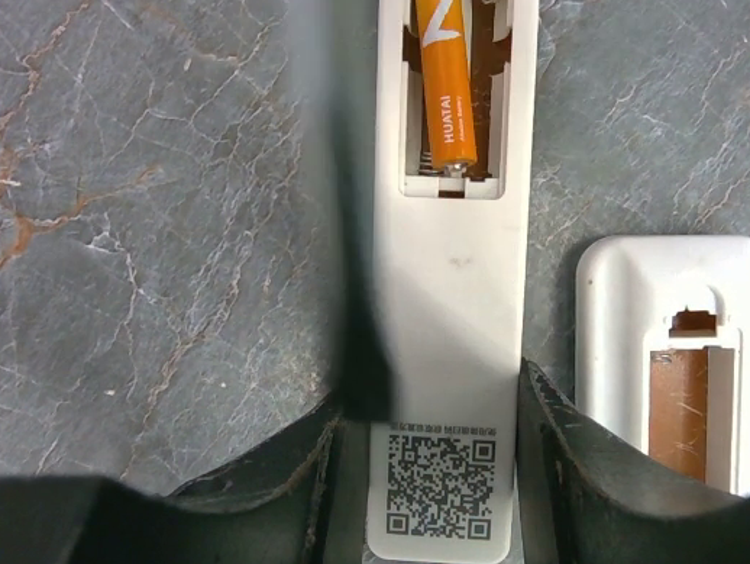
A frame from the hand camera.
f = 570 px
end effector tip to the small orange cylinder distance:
7.4 cm
